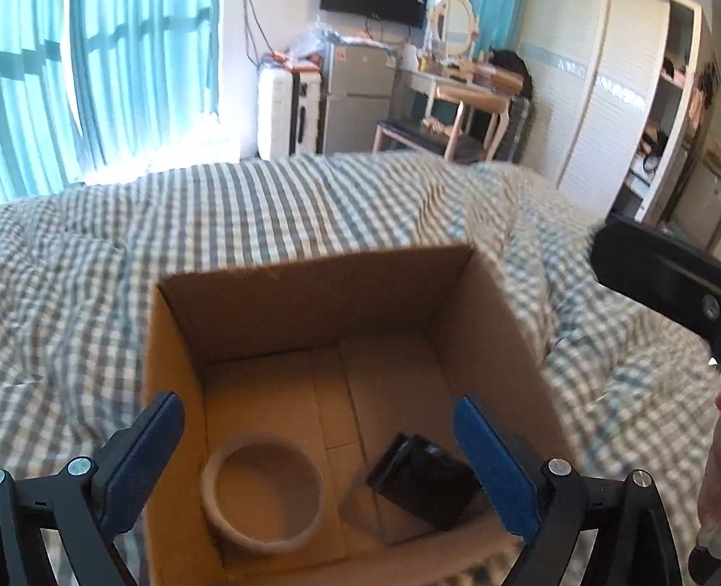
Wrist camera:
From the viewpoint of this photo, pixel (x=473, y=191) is 538 mm away.
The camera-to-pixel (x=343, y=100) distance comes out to 1657 mm.
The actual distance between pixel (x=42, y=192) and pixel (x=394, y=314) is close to 1621 mm.
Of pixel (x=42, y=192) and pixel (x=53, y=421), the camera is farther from pixel (x=42, y=192).
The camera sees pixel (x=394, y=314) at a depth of 279 mm.
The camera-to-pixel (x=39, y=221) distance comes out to 331 mm.
